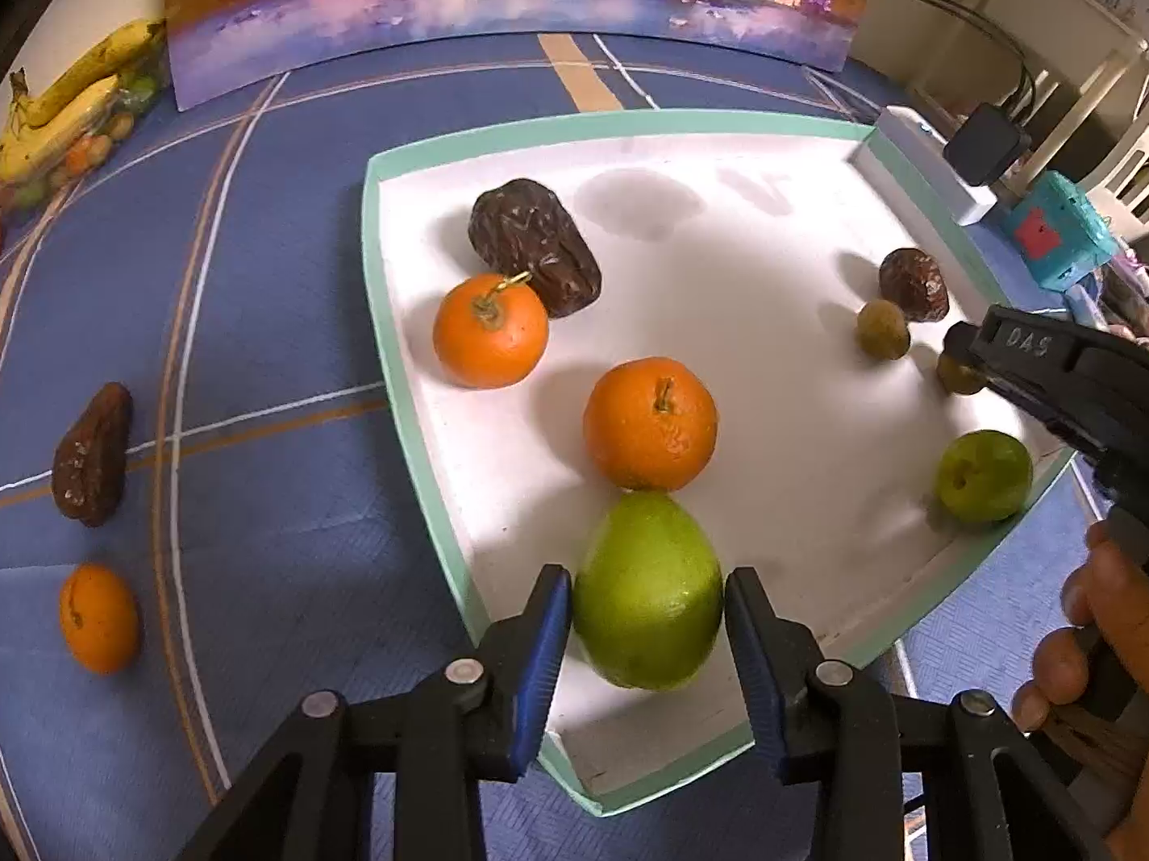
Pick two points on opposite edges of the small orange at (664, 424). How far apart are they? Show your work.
Real size ~ 3.8 cm
Edges: (583, 424), (717, 424)
Apparent size = 717 - 583 = 134 px
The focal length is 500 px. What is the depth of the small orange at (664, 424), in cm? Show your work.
Distance from the camera = focal length * real size / apparent size = 500 * 3.8 / 134 = 14.2 cm
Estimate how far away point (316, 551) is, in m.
0.125
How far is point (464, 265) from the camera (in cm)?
17.1
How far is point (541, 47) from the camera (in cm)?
25.9
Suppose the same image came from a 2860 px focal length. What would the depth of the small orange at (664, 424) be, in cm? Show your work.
Distance from the camera = focal length * real size / apparent size = 2860 * 3.8 / 134 = 81.1 cm
